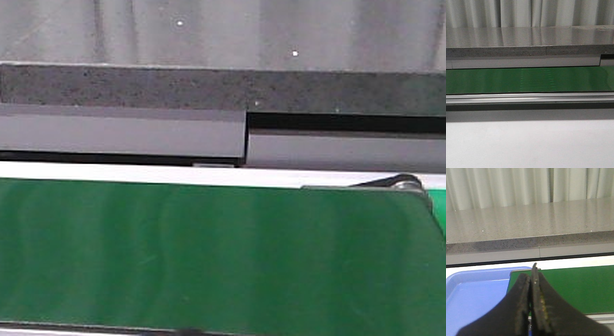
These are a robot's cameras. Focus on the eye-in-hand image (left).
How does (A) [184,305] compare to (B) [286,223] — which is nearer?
(A) [184,305]

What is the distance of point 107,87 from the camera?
579mm

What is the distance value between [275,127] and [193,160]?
0.264 ft

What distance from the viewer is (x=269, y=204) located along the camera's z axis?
0.407m

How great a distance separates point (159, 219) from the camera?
1.264 ft

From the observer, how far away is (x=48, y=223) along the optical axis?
0.376 m

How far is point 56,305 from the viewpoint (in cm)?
30.7

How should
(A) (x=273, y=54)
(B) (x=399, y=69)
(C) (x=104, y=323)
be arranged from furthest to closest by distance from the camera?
(A) (x=273, y=54) → (B) (x=399, y=69) → (C) (x=104, y=323)

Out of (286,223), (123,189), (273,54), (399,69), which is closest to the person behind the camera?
(286,223)

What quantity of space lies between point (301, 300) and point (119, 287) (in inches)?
3.48

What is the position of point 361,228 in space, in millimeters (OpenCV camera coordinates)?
(78, 35, 387)

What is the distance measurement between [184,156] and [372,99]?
0.567ft

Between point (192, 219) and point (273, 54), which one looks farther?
point (273, 54)

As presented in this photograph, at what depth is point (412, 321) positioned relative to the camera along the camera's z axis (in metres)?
0.309

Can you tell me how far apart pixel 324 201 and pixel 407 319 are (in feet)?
0.382

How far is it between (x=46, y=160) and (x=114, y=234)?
281mm

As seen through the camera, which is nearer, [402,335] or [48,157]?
[402,335]

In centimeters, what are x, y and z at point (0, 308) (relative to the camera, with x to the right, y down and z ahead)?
(-10.4, 6.6, 30.3)

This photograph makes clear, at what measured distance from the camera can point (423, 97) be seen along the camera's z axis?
579 mm

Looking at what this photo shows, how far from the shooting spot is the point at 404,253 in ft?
1.193

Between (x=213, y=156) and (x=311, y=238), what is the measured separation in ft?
0.848

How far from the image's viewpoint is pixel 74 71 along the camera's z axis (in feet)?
1.881

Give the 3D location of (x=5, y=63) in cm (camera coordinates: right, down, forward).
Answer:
(-18.8, -9.1, 57.1)
